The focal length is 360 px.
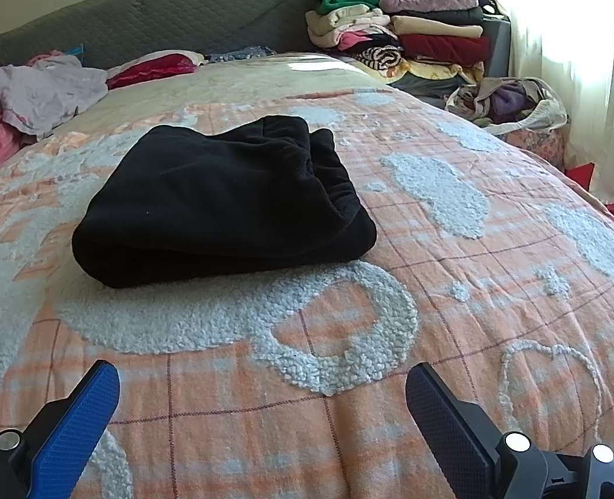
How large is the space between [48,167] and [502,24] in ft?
6.516

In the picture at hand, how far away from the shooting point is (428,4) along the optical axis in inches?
56.37

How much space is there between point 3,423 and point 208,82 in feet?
3.684

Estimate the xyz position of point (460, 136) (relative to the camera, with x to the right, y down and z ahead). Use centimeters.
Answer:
(22.9, -16.6, 47.4)

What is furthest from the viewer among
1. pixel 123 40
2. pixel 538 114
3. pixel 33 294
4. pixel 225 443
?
pixel 123 40

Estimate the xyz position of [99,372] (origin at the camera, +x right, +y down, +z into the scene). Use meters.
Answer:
(-0.063, 0.037, 0.091)

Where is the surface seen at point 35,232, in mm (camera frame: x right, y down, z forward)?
(-291, -22, 305)

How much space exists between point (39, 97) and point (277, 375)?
1.168 metres

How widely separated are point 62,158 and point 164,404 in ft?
1.876

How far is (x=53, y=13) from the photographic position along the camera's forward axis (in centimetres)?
146.0

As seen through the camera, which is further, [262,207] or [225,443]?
[262,207]

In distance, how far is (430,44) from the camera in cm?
146.2

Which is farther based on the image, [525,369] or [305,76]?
[305,76]

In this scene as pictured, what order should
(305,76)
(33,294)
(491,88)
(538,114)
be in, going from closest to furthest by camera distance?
1. (33,294)
2. (305,76)
3. (538,114)
4. (491,88)

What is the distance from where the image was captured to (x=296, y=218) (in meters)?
0.211

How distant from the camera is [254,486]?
133mm

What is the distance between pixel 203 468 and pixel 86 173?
17.44 inches

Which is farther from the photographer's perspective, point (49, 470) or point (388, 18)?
point (388, 18)

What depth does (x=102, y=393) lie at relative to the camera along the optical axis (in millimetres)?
89

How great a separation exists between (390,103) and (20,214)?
65.6cm

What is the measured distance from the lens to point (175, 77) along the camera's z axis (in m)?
1.302

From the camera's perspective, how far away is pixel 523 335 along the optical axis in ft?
0.609

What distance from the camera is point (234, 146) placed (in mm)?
290
